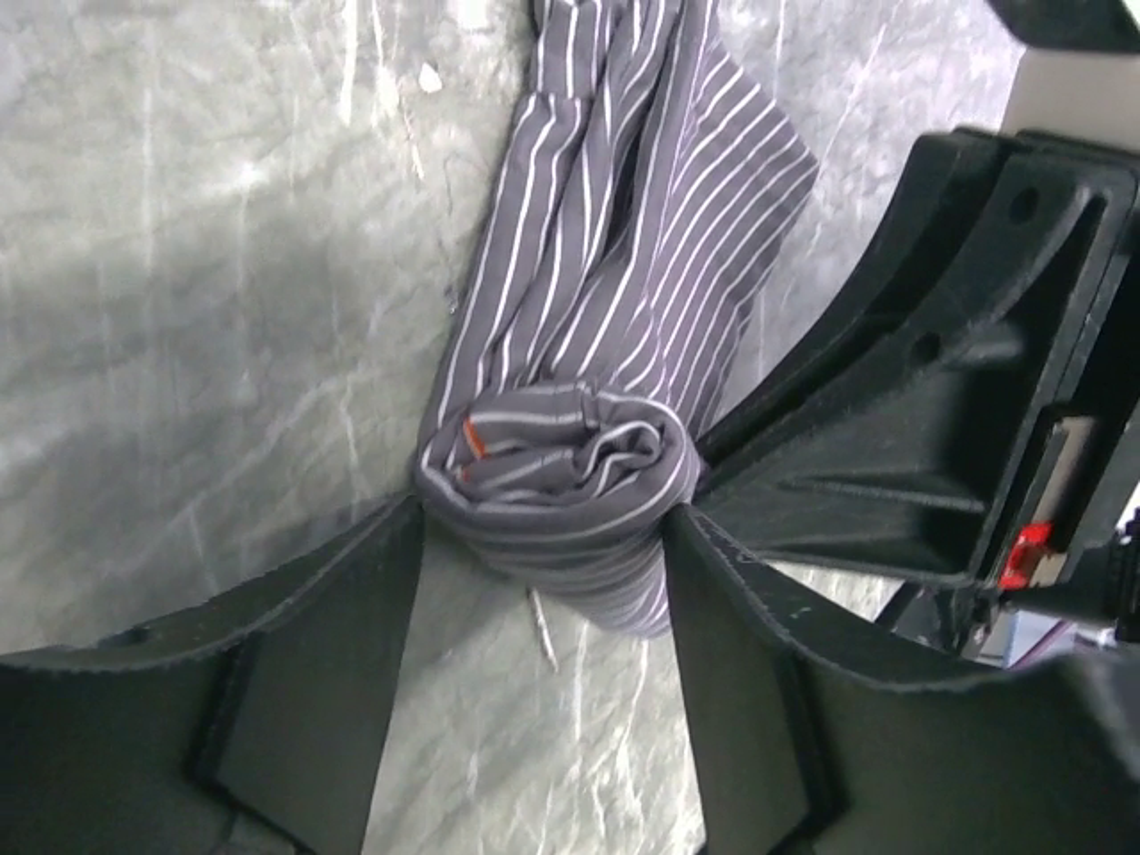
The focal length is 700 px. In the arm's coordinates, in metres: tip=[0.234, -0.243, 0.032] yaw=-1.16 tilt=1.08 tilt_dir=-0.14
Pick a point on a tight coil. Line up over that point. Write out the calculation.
Tight coil: at (556, 467)
Going straight down, the gripper lands at: (539, 514)
Offset right in the image ~ 0.003 m
Offset up in the image ~ 0.010 m
Image right, in the arm's axes = (cos(yaw), sin(yaw)) = (cos(-1.16), sin(-1.16)) = (0.399, -0.917)
Image up, in the arm's axes = (-sin(yaw), cos(yaw)) = (0.917, 0.399)
Move = offset right * image right + offset up * image up = 0.003 * (0.399, -0.917) + 0.010 * (0.917, 0.399) = (0.010, 0.001) m
Target = tip + move = (0.234, -0.243) + (0.010, 0.001) = (0.244, -0.242) m
Length of the move = sqrt(0.010**2 + 0.001**2) = 0.010 m
Lined up already (within 0.02 m)? 0.010 < 0.02, so yes
